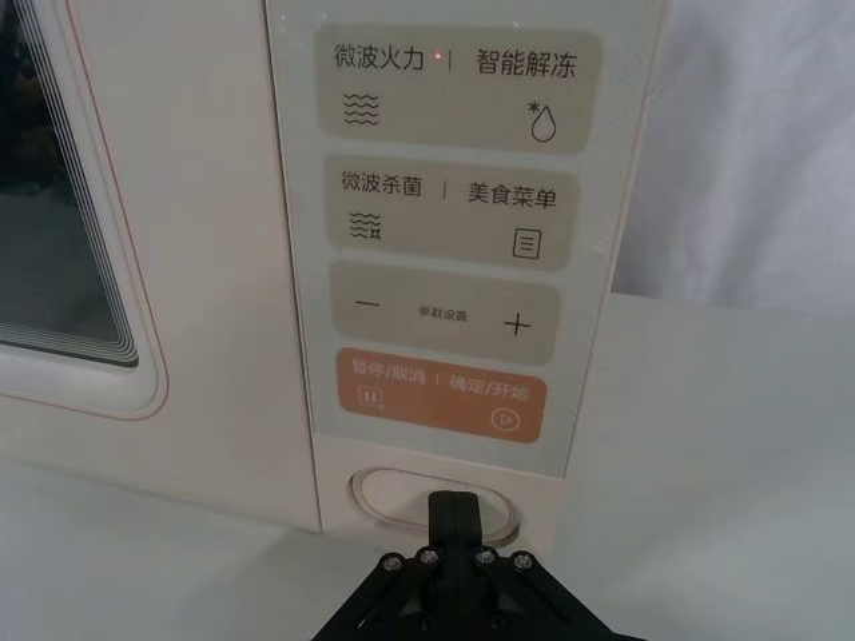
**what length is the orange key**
5.9 cm

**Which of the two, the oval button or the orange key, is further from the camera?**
the oval button

